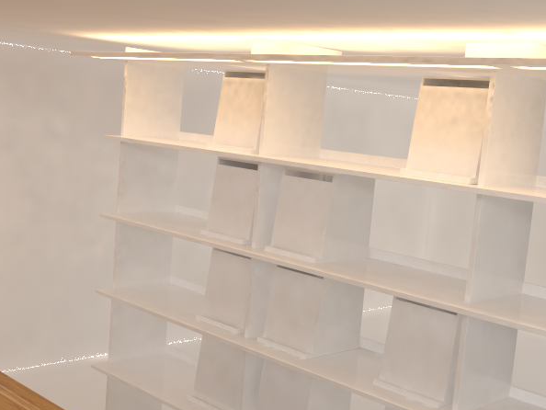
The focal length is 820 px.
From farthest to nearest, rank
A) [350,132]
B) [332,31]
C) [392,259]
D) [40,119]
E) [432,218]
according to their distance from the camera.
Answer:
1. [432,218]
2. [350,132]
3. [40,119]
4. [392,259]
5. [332,31]

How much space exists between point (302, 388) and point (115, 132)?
265 cm

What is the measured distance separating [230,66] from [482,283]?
1.40 meters

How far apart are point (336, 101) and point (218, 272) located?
11.2ft

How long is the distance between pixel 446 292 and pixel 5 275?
3.02 metres

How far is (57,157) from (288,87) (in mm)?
2253

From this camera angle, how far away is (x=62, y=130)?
187 inches

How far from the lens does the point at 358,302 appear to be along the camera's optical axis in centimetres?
287

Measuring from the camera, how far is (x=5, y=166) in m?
4.55

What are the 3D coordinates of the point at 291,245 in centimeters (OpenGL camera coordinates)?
(7, -14, -280)

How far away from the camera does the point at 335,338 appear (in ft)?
9.21

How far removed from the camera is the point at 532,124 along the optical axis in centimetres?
235

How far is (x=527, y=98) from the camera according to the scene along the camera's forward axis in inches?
90.9

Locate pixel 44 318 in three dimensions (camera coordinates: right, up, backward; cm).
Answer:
(-133, -66, -482)

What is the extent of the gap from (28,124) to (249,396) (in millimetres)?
2352

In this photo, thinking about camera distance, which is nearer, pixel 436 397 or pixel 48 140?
pixel 436 397

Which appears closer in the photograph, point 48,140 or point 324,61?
point 324,61

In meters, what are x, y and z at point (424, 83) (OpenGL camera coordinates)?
(0.45, 0.37, -2.43)

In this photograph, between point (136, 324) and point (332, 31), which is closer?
point (332, 31)

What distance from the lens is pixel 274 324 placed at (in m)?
2.87

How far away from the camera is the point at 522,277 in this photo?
2.44 metres

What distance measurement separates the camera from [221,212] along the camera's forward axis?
3.08m

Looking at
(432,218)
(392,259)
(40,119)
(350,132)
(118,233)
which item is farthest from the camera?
(432,218)
